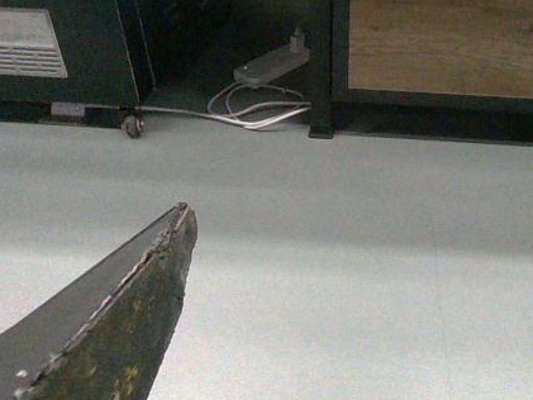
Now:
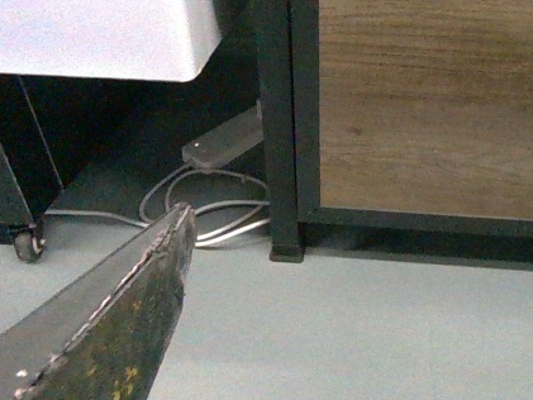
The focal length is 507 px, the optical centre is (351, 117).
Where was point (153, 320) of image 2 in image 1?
on the gripper
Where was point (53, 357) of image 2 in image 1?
on the gripper
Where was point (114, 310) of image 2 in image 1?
on the gripper
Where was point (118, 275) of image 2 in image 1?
on the gripper
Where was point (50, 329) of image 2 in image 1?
on the gripper
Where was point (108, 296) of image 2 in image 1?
on the gripper
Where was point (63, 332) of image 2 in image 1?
on the gripper
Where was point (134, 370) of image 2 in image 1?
on the gripper
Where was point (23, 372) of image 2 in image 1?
on the gripper
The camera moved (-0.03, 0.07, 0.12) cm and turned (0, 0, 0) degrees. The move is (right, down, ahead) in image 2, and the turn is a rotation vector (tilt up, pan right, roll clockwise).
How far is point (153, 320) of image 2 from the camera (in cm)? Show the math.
Same point in image 1: it moves with the camera, so can't triangulate
Estimated depth ≈ 8.3 cm
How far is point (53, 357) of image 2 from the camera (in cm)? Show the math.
Same point in image 1: it moves with the camera, so can't triangulate
Estimated depth ≈ 6.1 cm
